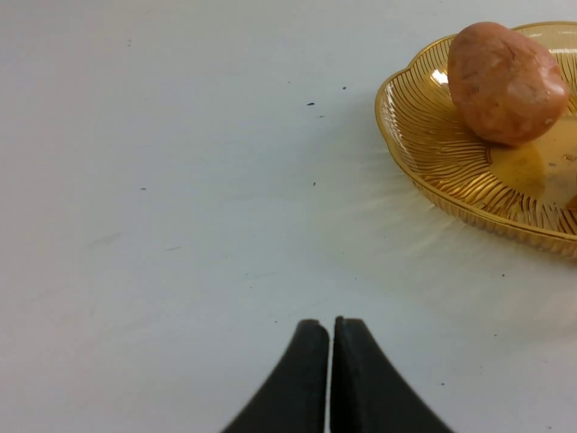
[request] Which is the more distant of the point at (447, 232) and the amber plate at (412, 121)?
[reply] The amber plate at (412, 121).
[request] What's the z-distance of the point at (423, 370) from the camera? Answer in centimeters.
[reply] 24.6 centimeters.
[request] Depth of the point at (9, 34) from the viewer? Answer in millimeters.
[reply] 603 millimeters.
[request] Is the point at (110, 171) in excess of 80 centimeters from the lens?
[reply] Nope.
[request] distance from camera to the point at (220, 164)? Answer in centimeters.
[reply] 38.6 centimeters.
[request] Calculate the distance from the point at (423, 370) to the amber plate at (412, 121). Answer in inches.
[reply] 7.0 inches.
